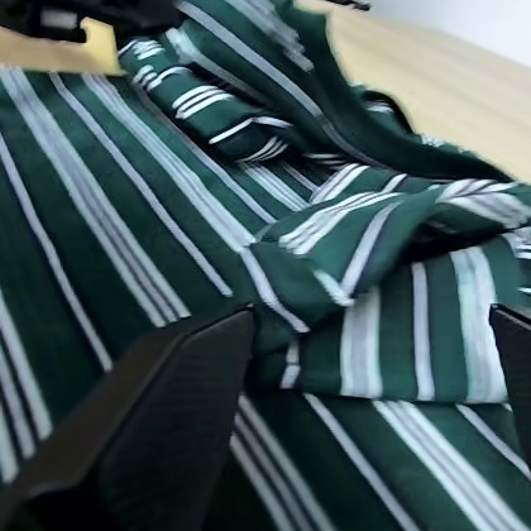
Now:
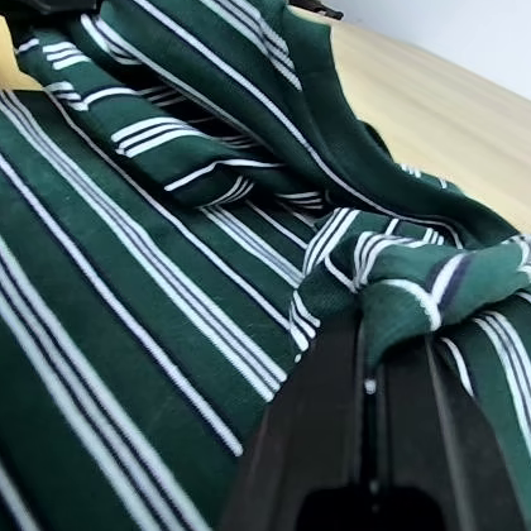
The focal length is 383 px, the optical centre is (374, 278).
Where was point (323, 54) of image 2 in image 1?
moved
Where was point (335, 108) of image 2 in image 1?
moved
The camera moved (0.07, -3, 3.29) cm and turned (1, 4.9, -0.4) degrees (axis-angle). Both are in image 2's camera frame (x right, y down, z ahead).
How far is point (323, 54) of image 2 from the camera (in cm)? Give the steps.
Same point in image 1: it moved, so can't triangulate
Depth ~ 15.4 cm
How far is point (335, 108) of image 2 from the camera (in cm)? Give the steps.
Same point in image 1: it moved, so can't triangulate
Depth ~ 16.1 cm
